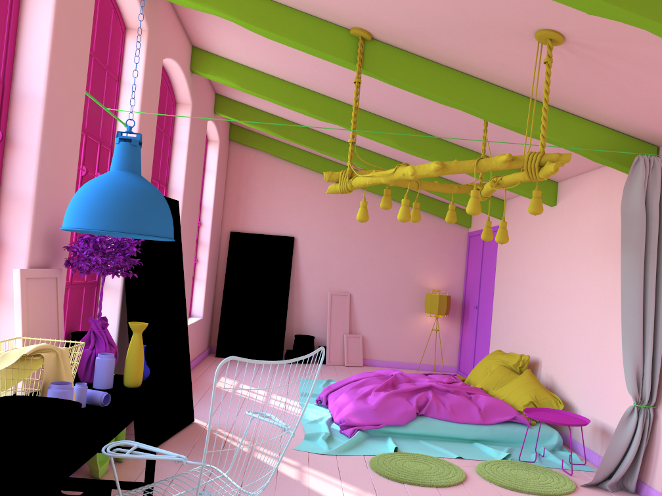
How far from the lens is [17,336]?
3.11m

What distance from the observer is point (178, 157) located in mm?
7134

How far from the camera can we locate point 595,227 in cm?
599

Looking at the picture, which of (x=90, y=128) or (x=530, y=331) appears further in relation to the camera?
(x=530, y=331)

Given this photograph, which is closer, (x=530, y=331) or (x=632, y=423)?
(x=632, y=423)

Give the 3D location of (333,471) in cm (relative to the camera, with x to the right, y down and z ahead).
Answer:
(2, 182, 471)

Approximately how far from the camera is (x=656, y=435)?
4688 millimetres

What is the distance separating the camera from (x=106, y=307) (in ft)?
16.4

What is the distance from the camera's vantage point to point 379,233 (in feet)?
34.8

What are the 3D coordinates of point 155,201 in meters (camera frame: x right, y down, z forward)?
(-0.83, -0.22, 2.74)

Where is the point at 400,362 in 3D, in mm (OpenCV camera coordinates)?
(1267, 2075, 10528)

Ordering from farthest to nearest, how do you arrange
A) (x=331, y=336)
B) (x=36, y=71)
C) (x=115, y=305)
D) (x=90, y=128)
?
(x=331, y=336)
(x=115, y=305)
(x=90, y=128)
(x=36, y=71)

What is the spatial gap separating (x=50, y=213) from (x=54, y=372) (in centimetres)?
118

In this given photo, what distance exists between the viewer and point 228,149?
10465 millimetres

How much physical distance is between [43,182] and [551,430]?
528cm

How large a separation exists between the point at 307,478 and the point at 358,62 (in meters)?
3.38

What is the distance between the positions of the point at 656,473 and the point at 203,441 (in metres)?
3.78

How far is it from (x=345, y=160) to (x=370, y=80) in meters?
2.89

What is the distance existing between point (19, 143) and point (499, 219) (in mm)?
7142

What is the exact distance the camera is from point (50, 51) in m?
3.32

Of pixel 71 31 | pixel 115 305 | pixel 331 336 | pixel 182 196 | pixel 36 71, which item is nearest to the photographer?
pixel 36 71

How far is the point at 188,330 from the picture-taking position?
8224 millimetres
